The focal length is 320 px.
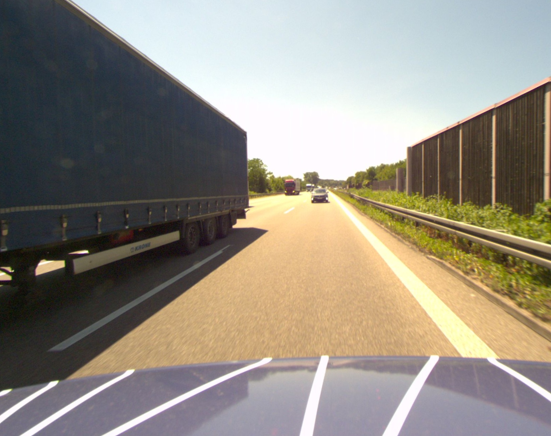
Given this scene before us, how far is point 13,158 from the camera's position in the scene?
3.88 metres

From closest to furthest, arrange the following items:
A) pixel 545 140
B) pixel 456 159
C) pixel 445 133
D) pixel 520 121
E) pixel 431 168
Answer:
pixel 545 140, pixel 520 121, pixel 456 159, pixel 445 133, pixel 431 168

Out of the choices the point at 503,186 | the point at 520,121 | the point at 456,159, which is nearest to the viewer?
the point at 520,121

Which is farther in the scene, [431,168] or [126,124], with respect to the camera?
[431,168]

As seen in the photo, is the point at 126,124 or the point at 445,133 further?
the point at 445,133

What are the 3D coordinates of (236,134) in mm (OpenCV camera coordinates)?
(-1339, -3133, 12243)

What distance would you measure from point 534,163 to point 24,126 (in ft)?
26.4

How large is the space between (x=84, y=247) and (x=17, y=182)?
4.02ft

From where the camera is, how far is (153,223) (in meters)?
6.66

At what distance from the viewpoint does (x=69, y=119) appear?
15.1ft

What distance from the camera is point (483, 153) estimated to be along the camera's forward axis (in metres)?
7.74

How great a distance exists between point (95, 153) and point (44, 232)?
4.53 feet

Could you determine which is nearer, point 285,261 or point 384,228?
point 285,261

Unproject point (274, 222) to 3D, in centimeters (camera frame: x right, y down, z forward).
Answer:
(10, 21, 1619)

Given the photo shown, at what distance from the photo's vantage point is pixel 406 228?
10986 millimetres

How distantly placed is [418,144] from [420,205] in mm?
3547

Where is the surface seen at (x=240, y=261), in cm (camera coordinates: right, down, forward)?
(-73, 100, 790)

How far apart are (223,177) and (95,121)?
5.74 metres

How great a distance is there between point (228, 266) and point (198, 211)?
6.63ft

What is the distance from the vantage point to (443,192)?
10.7 metres

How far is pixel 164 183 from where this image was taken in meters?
7.03

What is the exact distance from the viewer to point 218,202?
401 inches

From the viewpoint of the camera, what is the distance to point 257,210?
25.8m
